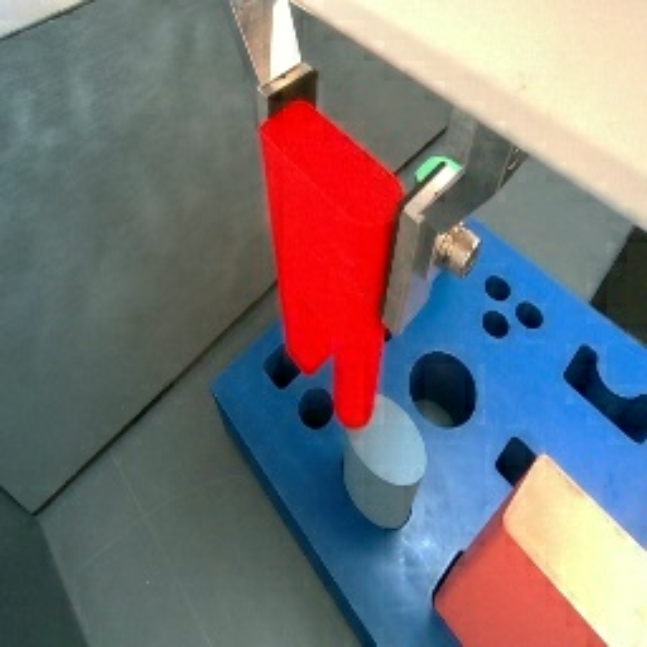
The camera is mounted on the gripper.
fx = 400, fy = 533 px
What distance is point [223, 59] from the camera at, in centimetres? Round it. That's 33 cm.
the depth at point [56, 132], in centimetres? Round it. 27 cm.
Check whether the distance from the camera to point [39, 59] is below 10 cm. no
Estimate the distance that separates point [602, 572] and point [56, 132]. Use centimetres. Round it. Around 34 cm.
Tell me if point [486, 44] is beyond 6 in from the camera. no
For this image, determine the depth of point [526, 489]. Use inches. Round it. About 5 in from the camera.
